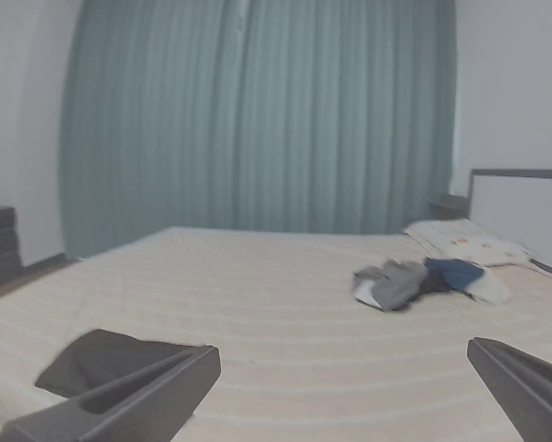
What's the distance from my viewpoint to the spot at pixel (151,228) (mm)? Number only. 2120
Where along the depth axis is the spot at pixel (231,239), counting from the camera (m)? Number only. 1.552
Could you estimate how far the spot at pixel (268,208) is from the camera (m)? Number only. 1.984
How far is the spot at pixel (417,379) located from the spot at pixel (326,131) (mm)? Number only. 1698
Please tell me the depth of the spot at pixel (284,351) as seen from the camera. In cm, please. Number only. 56.2
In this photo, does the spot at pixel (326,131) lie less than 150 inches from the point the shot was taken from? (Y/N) Y
